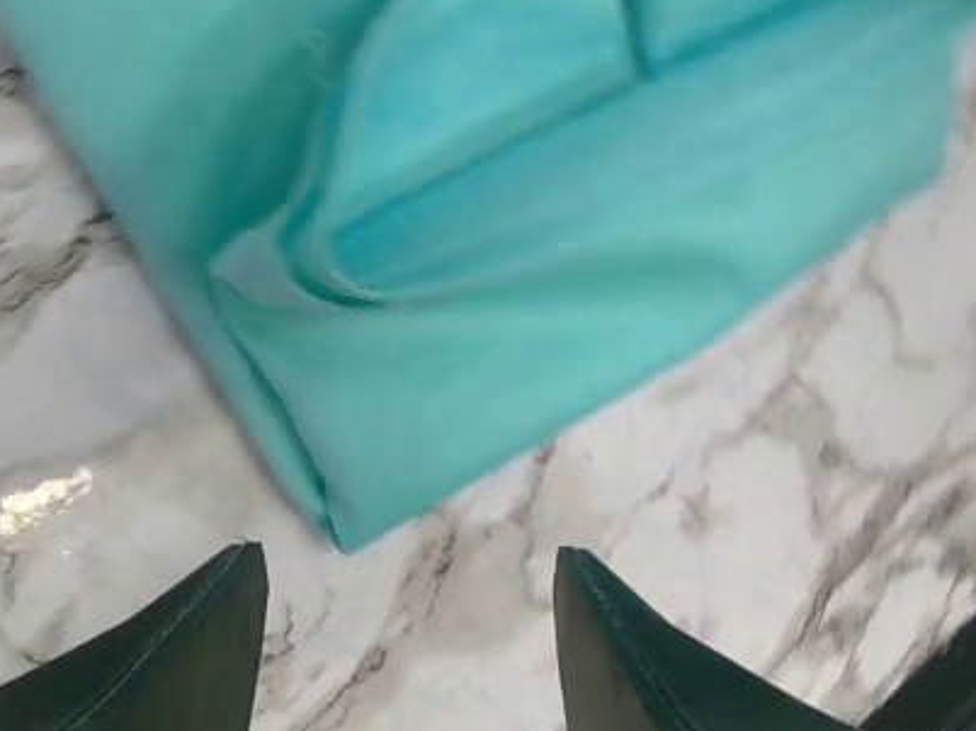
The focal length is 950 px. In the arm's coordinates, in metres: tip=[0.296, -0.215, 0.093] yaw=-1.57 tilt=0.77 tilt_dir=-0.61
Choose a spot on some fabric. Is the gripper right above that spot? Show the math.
Fabric: pixel (455, 134)
Going straight down, the gripper lands at: (259, 459)
Offset right in the picture ≈ 0.042 m
Offset up in the picture ≈ 0.069 m
Picture right, in the arm's axes = (cos(yaw), sin(yaw)) = (cos(-1.57), sin(-1.57)) = (0.001, -1.000)
Picture up, in the arm's axes = (-sin(yaw), cos(yaw)) = (1.000, 0.001)
Move = offset right × picture right + offset up × picture up = 0.042 × (0.001, -1.000) + 0.069 × (1.000, 0.001) = (0.069, -0.042) m
Target = tip + move = (0.296, -0.215) + (0.069, -0.042) = (0.365, -0.257) m
Length of the move = √(0.069² + (-0.042)²) = 0.081 m
Lined up (within 0.02 m)? 0.081 ≥ 0.02, so no
